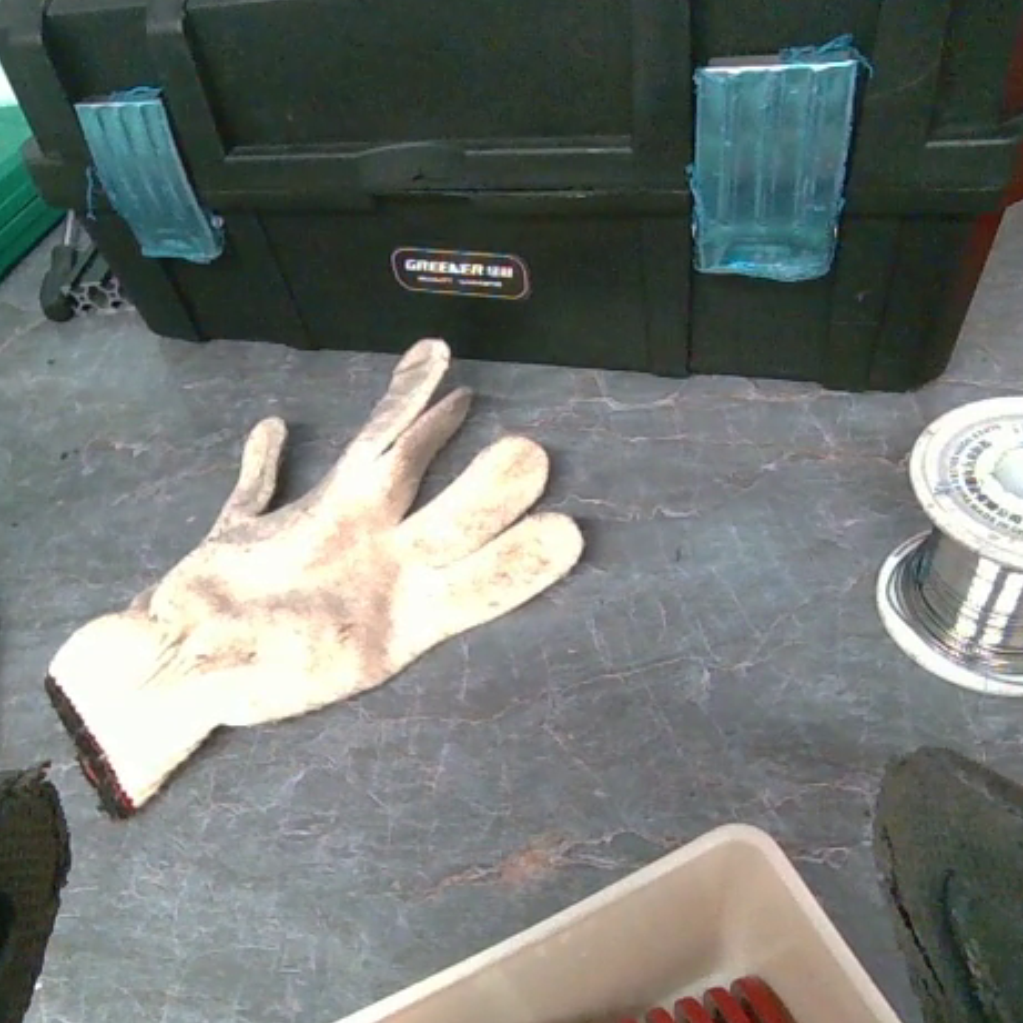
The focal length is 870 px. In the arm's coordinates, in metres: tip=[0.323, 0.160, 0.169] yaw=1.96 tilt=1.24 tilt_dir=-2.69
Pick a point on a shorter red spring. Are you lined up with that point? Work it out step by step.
Shorter red spring: at (746, 1013)
Spot straight below the gripper: below the picture
Error right in the picture ≈ 0.045 m
Error up in the picture ≈ 0.011 m
Picture right, in the arm's axes = (cos(yaw), sin(yaw)) = (cos(1.96), sin(1.96)) = (-0.379, 0.925)
Picture up, in the arm's axes = (-sin(yaw), cos(yaw)) = (-0.925, -0.379)
Move = error right × picture right + error up × picture up = 0.045 × (-0.379, 0.925) + 0.011 × (-0.925, -0.379) = (-0.027, 0.037) m
New position = tip + move = (0.323, 0.160) + (-0.027, 0.037) = (0.296, 0.197) m
Length of the move = √((-0.027)² + 0.037²) = 0.046 m
Lined up (within 0.02 m)? 0.046 ≥ 0.02, so no
